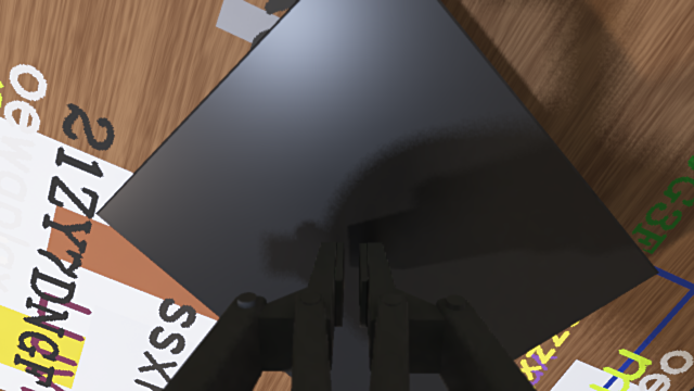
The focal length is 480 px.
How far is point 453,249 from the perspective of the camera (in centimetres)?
15.7

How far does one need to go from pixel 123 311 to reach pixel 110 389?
5.0cm

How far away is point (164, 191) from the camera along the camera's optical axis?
155 mm

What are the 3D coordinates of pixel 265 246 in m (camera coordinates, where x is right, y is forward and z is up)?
(-0.027, 0.161, -0.017)

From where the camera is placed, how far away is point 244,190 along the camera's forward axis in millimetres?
153

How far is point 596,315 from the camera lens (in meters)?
0.206

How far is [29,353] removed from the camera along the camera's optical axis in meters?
0.234

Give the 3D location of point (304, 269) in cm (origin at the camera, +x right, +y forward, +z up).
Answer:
(-1.4, 16.3, -2.5)

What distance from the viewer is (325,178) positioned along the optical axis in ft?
0.491

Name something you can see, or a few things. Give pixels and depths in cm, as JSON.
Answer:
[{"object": "box", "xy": [377, 168], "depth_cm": 14.7}]

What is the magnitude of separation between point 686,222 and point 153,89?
0.685 ft

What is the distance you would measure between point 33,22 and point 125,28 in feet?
0.110

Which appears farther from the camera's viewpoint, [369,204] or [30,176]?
[30,176]

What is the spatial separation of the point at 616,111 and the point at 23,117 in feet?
0.725

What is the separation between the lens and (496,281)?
0.161 meters

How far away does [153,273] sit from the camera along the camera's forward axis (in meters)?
0.211

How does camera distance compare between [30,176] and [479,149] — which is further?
[30,176]

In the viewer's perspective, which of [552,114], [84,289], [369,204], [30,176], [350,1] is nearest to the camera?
[350,1]
